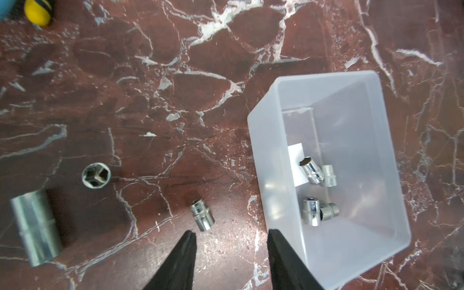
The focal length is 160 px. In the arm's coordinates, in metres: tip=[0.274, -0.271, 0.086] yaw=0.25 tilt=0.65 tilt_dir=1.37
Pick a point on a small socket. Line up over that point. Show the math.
Small socket: pixel (202, 217)
Going straight down, the gripper lands at: (208, 205)
Offset right in the picture ~ -0.006 m
Offset up in the picture ~ -0.010 m
Picture right, in the arm's axes = (cos(yaw), sin(yaw)) = (cos(0.25), sin(0.25)) = (0.969, 0.247)
Picture up, in the arm's axes = (-sin(yaw), cos(yaw)) = (-0.247, 0.969)
Move = offset right * picture right + offset up * picture up = -0.006 * (0.969, 0.247) + (-0.010) * (-0.247, 0.969) = (-0.003, -0.011) m
Target = tip + move = (0.274, -0.271) + (-0.003, -0.011) = (0.271, -0.282) m
Distance to move = sqrt((-0.003)**2 + (-0.011)**2) = 0.011 m
Lined up already (within 0.02 m)? 0.011 < 0.02, so yes
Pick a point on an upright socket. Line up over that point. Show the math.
Upright socket: pixel (96, 175)
Going straight down, the gripper lands at: (208, 205)
Offset right in the picture ~ -0.088 m
Offset up in the picture ~ 0.032 m
Picture right, in the arm's axes = (cos(yaw), sin(yaw)) = (cos(0.25), sin(0.25)) = (0.969, 0.247)
Picture up, in the arm's axes = (-sin(yaw), cos(yaw)) = (-0.247, 0.969)
Move = offset right * picture right + offset up * picture up = -0.088 * (0.969, 0.247) + 0.032 * (-0.247, 0.969) = (-0.093, 0.009) m
Target = tip + move = (0.274, -0.271) + (-0.093, 0.009) = (0.181, -0.262) m
Distance to move = sqrt((-0.093)**2 + 0.009**2) = 0.093 m
Lined up already (within 0.02 m)? 0.093 >= 0.02, so no
